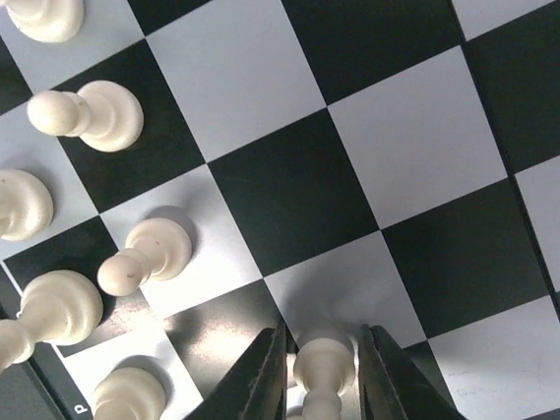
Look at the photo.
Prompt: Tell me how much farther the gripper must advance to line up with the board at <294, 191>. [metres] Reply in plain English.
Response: Along the tool axis, the board at <294, 191> sits beyond the tool tip by 0.014 metres.

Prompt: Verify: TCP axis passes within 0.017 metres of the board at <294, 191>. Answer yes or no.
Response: no

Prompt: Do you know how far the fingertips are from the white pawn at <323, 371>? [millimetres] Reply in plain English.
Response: From the end effector fingertips to the white pawn at <323, 371> it is 7 millimetres.

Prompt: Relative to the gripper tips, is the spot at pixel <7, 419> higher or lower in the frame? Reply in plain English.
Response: In the frame, the spot at pixel <7, 419> appears lower than the gripper tips.

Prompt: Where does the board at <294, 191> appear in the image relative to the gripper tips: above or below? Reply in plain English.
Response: The board at <294, 191> appears above the gripper tips in the image.

